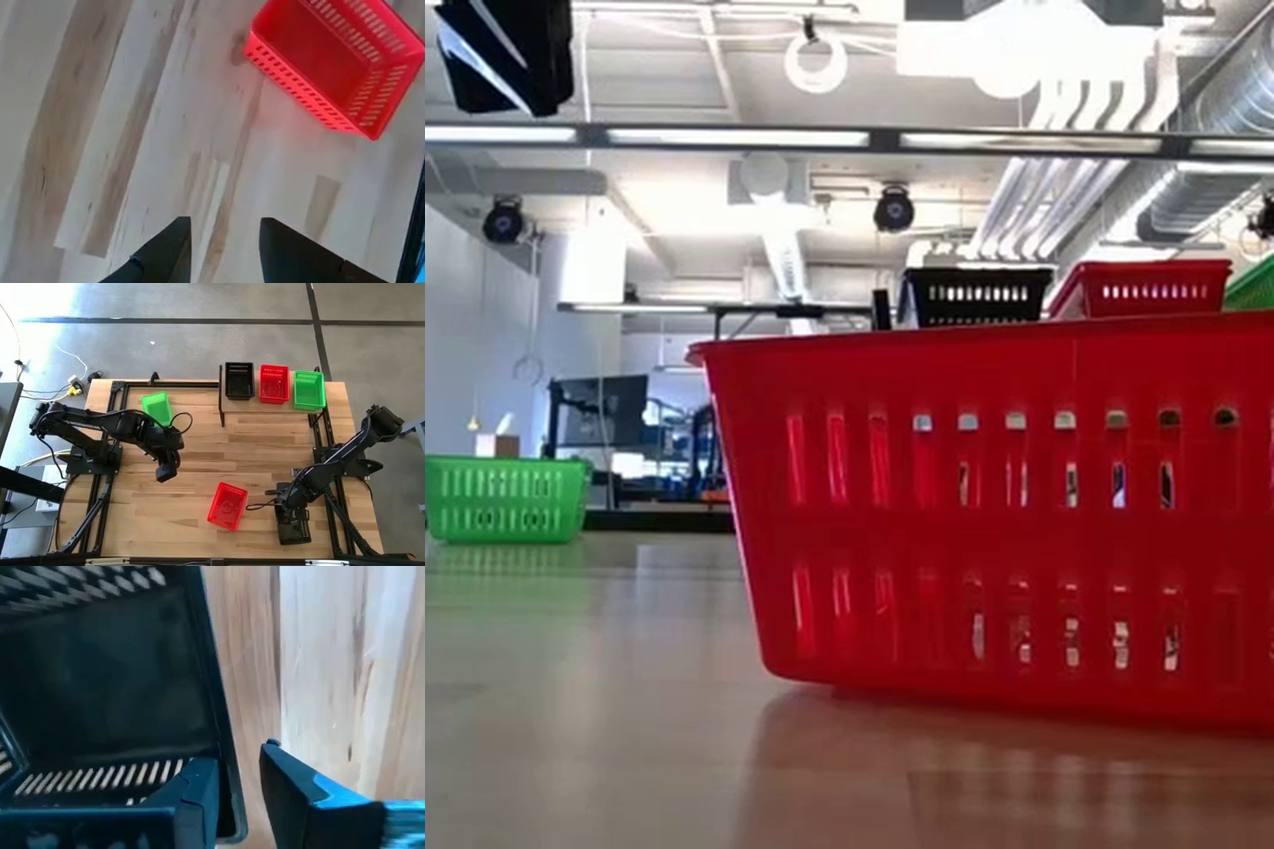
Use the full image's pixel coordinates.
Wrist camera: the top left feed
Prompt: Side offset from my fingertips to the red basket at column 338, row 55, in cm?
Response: Right 13.5 centimetres

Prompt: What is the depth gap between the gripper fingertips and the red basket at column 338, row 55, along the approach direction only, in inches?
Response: Approximately 11.0 inches

